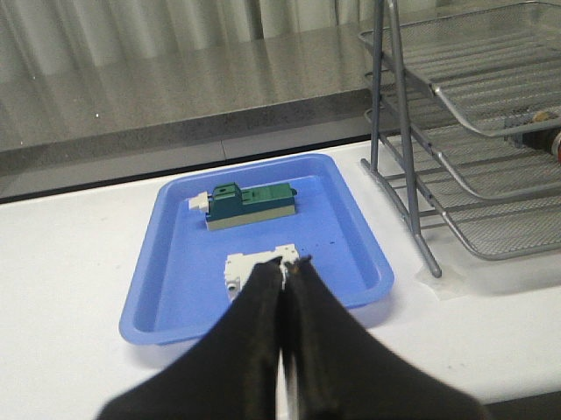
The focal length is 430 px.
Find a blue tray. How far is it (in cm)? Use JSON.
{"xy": [178, 297], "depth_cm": 46.4}
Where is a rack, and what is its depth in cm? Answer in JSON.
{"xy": [470, 78], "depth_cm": 47.2}
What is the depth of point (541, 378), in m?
0.325
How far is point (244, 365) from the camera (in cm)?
7.0
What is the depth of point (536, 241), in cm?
44.2
